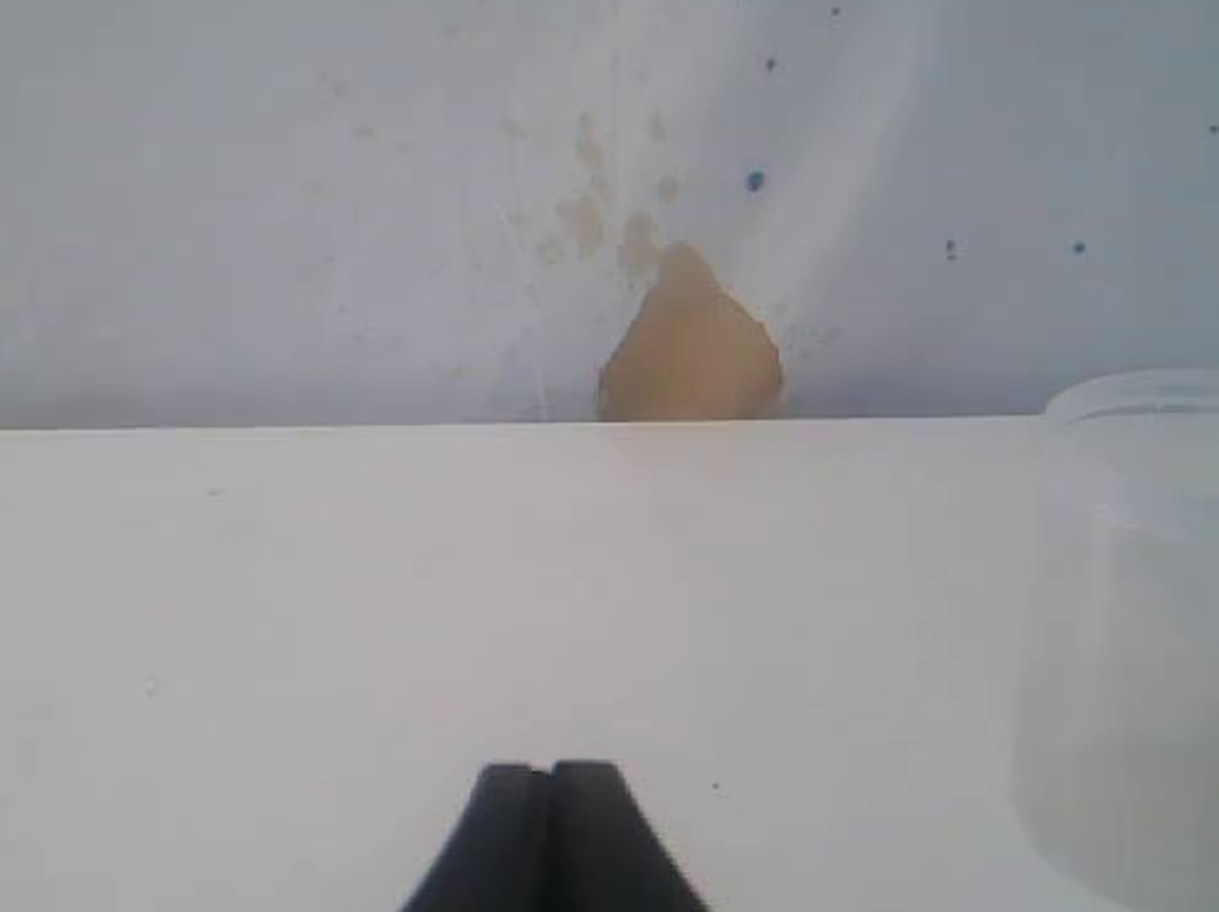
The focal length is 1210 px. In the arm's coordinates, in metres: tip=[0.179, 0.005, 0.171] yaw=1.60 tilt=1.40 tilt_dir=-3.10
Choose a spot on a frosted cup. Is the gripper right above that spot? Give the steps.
Frosted cup: pixel (1173, 636)
Spot straight below the gripper: below the image
Offset right in the image: about 0.165 m
Offset up in the image: about 0.178 m
Image right, in the arm's axes = (cos(yaw), sin(yaw)) = (cos(1.60), sin(1.60)) = (-0.029, 1.000)
Image up, in the arm's axes = (-sin(yaw), cos(yaw)) = (-1.000, -0.029)
Move = offset right * image right + offset up * image up = 0.165 * (-0.029, 1.000) + 0.178 * (-1.000, -0.029) = (-0.183, 0.160) m
Goal = tip + move = (0.179, 0.005) + (-0.183, 0.160) = (-0.004, 0.165) m
Distance to move = sqrt((-0.183)^2 + 0.160^2) = 0.243 m
Lined up (within 0.02 m)? 0.243 >= 0.02, so no
